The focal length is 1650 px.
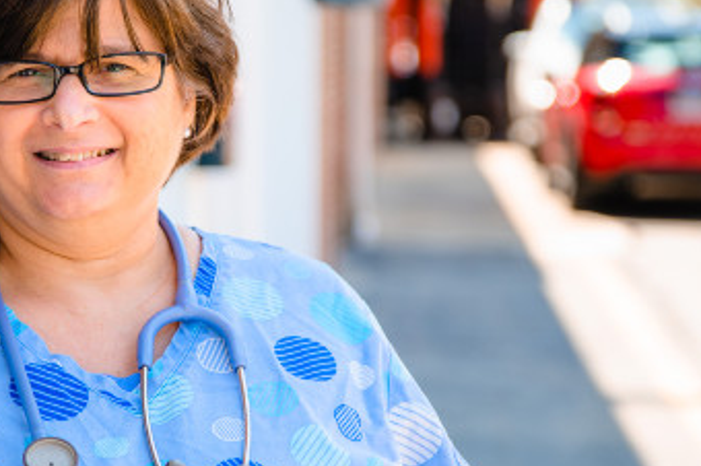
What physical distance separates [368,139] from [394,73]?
9.20 meters

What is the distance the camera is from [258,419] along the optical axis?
5.42ft

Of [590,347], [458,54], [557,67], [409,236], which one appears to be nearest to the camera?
[590,347]

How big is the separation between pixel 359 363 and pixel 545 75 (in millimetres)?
13592

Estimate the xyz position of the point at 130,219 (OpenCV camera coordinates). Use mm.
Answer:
(-230, -14, 1721)

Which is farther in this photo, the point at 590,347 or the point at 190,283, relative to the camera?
the point at 590,347

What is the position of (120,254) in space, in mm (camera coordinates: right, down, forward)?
(-245, 23, 1750)

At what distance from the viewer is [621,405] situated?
6826 mm

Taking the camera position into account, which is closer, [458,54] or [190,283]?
[190,283]

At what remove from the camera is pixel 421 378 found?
7184mm

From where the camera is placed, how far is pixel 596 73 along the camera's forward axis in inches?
506

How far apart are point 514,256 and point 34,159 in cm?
936

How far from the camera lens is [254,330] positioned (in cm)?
173

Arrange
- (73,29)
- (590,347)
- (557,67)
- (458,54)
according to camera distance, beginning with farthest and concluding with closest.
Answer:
1. (458,54)
2. (557,67)
3. (590,347)
4. (73,29)

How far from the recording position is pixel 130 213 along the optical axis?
5.62 ft

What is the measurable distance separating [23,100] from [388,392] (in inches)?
20.0

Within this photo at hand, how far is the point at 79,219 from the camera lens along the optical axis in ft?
5.46

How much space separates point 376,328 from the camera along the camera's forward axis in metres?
1.83

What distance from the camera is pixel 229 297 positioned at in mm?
1767

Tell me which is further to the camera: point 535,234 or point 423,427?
point 535,234

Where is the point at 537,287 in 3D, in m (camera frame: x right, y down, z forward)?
(1.08, 0.32, 9.71)

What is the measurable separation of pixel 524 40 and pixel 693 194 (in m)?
5.78

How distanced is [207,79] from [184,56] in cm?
8
